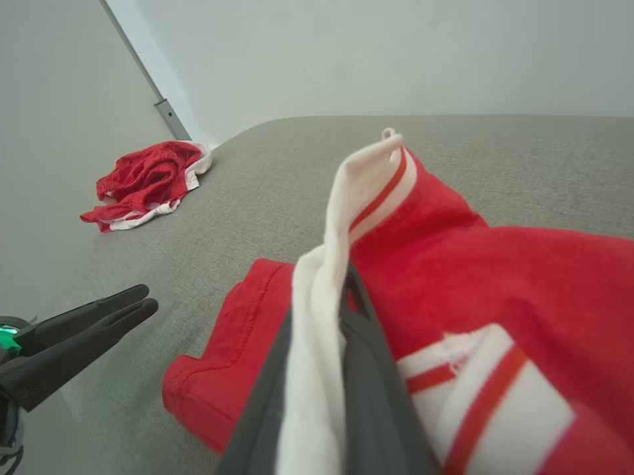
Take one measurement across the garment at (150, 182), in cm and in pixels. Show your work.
True span: about 14.7 cm
Opposite edges: (103, 201), (211, 159)
Span in the image = sqrt((211 - 103)^2 + (201 - 159)^2) = 116 px
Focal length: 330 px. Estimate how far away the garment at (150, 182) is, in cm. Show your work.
Depth = focal length * true span / span in the image = 330 * 14.7 / 116 = 41.8 cm
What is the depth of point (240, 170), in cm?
42.1
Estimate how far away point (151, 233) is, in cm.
37.9
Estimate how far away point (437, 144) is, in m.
0.32
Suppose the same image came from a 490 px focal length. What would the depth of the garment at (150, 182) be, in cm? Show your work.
Depth = focal length * true span / span in the image = 490 * 14.7 / 116 = 62.1 cm
